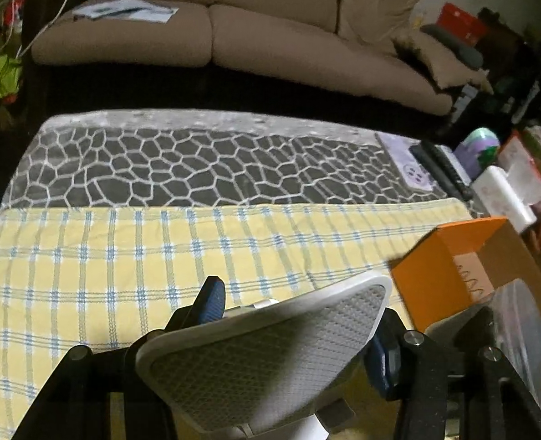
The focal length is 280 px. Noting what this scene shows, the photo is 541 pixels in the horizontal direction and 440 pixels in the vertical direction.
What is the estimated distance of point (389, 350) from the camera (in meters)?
0.074

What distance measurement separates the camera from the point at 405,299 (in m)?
0.298

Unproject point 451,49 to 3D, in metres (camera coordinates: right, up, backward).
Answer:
(0.914, 0.866, -1.017)

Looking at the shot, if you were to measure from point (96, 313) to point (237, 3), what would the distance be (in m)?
1.333

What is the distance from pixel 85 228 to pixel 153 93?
680 millimetres

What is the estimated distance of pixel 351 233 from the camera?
34.3 cm

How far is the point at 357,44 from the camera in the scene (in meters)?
1.163

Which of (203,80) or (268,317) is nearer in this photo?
(268,317)

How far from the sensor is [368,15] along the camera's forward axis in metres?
1.124

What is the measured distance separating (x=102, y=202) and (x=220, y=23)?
2.755ft

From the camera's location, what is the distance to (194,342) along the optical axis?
0.055 m

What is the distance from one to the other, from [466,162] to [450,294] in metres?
0.522

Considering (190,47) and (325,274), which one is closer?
(325,274)

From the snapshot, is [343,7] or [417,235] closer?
[417,235]

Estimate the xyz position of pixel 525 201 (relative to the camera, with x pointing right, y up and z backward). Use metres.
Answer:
(0.557, 0.034, -0.426)

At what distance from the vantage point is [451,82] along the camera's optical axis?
1.043 metres

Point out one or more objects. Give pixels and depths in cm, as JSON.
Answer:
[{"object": "white phone stand", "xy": [269, 355], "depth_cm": 6.5}, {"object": "yellow checked cloth", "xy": [128, 264], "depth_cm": 23.8}, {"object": "grey honeycomb-pattern mat", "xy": [196, 163], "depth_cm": 34.2}]

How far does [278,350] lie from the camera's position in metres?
0.065
